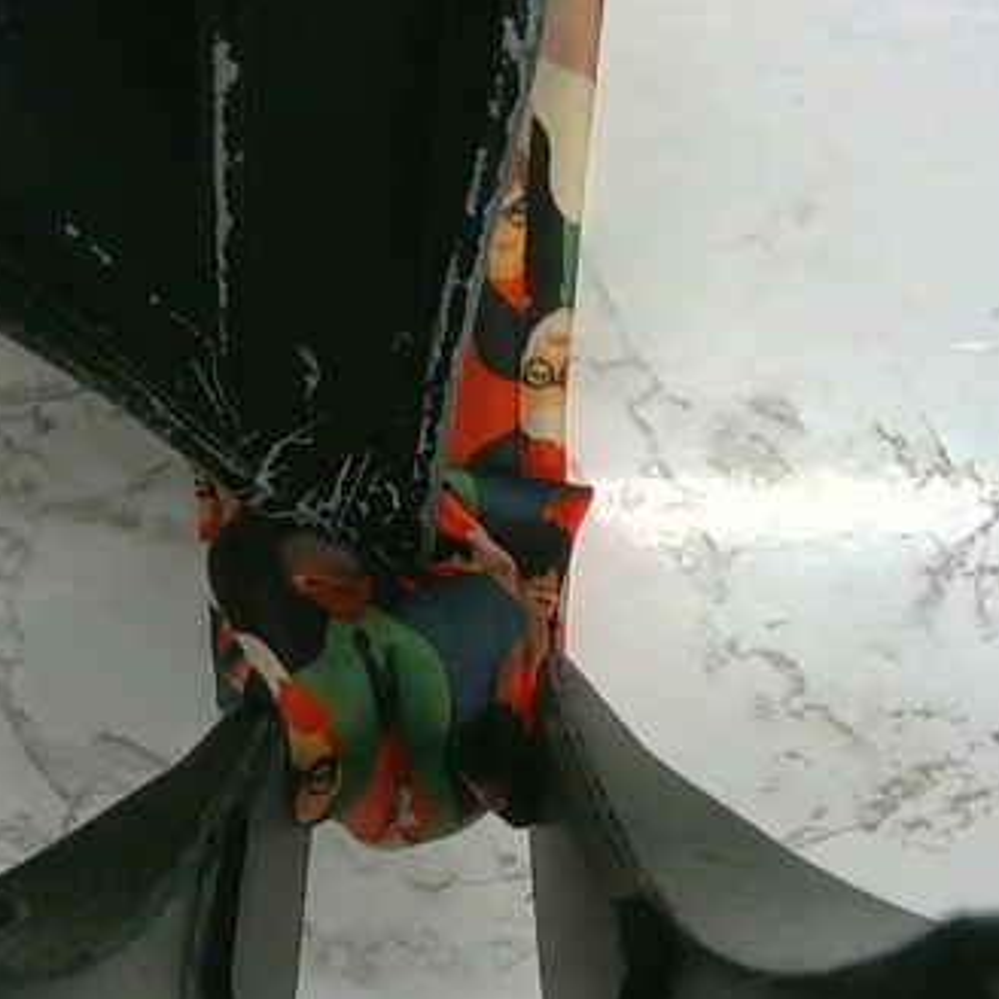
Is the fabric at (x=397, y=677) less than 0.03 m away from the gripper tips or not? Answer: Yep
